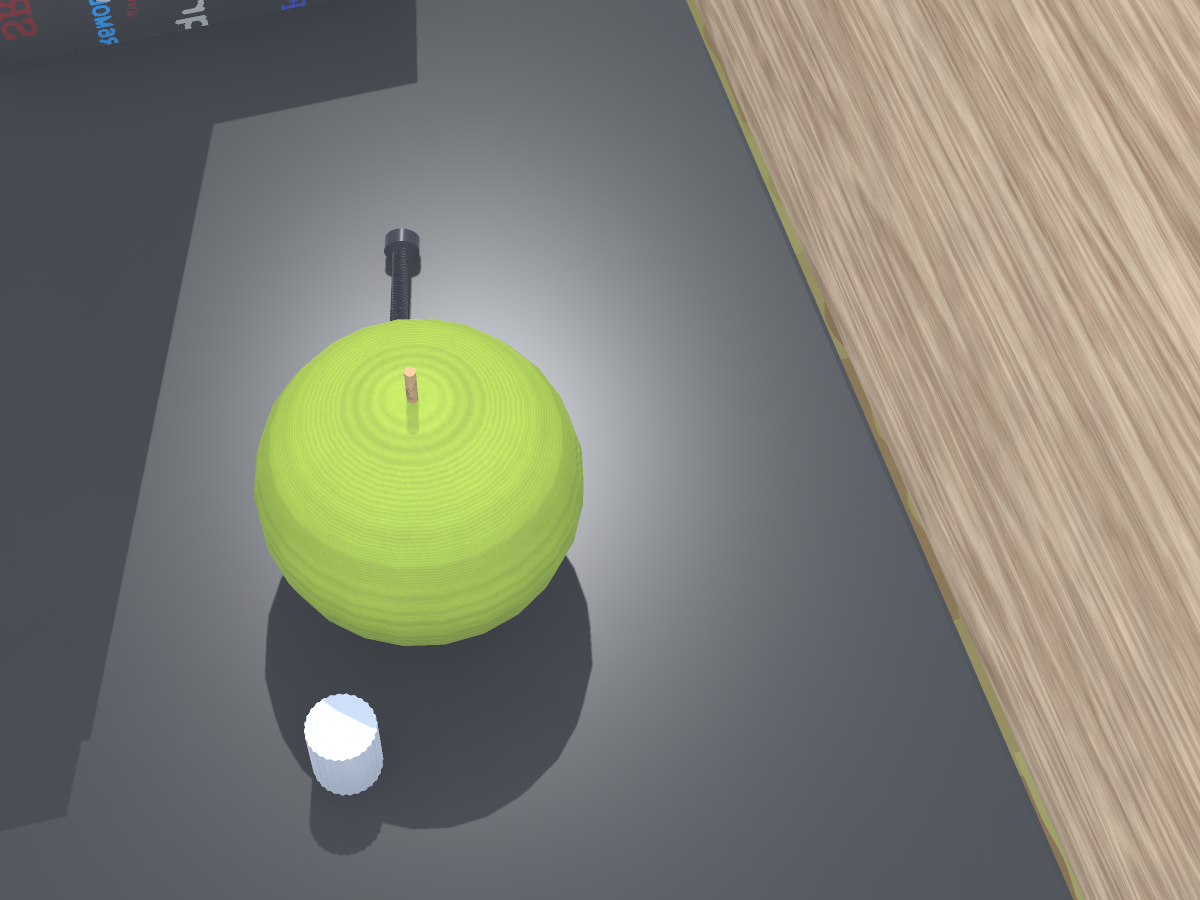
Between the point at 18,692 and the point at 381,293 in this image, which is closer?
the point at 18,692

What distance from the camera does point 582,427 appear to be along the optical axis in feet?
1.60

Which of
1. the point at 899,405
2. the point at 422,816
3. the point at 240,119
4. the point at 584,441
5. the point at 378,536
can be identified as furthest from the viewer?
the point at 899,405

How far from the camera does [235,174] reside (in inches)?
20.78

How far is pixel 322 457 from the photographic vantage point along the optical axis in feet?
1.33

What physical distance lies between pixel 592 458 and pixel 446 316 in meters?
0.06

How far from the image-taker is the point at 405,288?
0.50 metres

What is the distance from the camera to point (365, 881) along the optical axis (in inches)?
16.60

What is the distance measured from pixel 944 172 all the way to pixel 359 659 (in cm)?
98.1

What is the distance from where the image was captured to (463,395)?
0.41m

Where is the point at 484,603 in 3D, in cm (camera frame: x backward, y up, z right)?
(-41.5, -3.3, -2.5)

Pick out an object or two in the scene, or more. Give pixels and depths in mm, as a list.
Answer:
- bolt (402, 257): 506 mm

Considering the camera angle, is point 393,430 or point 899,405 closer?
point 393,430

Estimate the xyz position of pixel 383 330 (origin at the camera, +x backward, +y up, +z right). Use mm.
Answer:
(-424, 27, -48)

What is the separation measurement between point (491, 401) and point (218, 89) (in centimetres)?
18.4

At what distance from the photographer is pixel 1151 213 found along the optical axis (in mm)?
1069

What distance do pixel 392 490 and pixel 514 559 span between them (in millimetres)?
31

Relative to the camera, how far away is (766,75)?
1705mm
